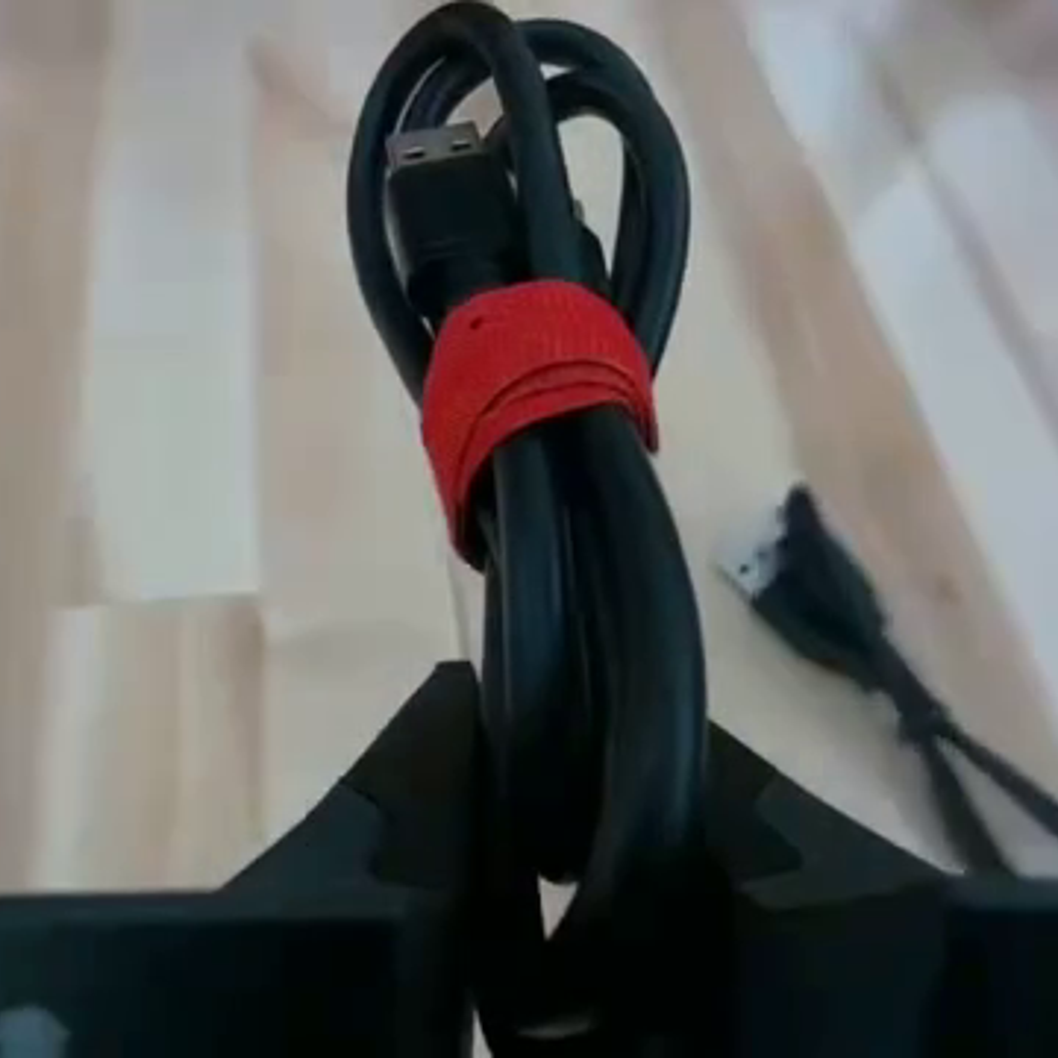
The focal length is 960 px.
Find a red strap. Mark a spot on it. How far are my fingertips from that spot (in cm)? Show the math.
Where the fingertips would meet: at (520, 705), depth ≈ 11.0 cm
Red strap: at (533, 383), depth ≈ 8.7 cm
Ahead = object depth - fingertip depth = 8.7 - 11.0 = -2.3 cm
Right of the fingertips ≈ -0.1 cm
Down from the fingertips ≈ -3.3 cm
Total distance = sqrt(ahead^2 + right^2 + down^2) = sqrt((-2.3)^2 + (-0.1)^2 + (-3.3)^2) = 4.0 cm
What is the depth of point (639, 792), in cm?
7.0
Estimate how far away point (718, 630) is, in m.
0.214
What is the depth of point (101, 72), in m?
0.294
